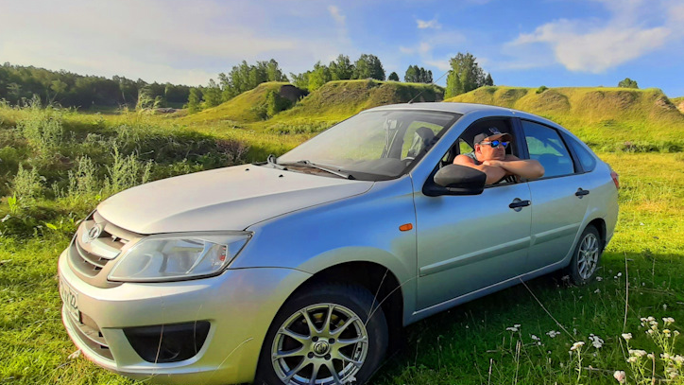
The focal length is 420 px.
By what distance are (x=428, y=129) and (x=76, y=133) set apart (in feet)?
29.5

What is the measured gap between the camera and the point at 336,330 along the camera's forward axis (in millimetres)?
2232

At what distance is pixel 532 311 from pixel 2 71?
86801mm

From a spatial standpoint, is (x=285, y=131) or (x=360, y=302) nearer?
(x=360, y=302)

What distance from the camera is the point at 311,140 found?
3.67 metres

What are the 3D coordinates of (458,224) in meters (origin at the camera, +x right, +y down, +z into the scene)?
(0.75, 0.20, 2.62)

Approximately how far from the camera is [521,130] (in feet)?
11.1

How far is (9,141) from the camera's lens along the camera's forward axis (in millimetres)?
8375

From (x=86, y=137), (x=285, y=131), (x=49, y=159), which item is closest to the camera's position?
(x=49, y=159)

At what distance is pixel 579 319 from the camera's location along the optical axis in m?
3.07

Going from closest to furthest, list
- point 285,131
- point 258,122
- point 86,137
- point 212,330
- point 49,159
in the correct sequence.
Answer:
1. point 212,330
2. point 49,159
3. point 86,137
4. point 285,131
5. point 258,122

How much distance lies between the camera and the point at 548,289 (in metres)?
3.78

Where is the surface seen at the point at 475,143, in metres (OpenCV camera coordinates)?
(1.03, -0.38, 3.14)

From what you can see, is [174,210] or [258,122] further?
[258,122]

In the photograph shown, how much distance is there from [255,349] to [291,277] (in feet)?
1.19

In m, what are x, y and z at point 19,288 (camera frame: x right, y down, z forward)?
(-2.61, 0.78, 3.78)

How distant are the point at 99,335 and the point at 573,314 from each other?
124 inches

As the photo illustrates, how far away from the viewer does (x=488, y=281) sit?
2.93 meters

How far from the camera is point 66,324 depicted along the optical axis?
242cm

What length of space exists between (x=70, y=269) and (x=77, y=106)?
38.0 feet

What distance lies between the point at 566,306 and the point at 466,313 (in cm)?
87

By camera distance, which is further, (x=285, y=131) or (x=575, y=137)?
(x=285, y=131)

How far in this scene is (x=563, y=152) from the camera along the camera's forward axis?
3.69m
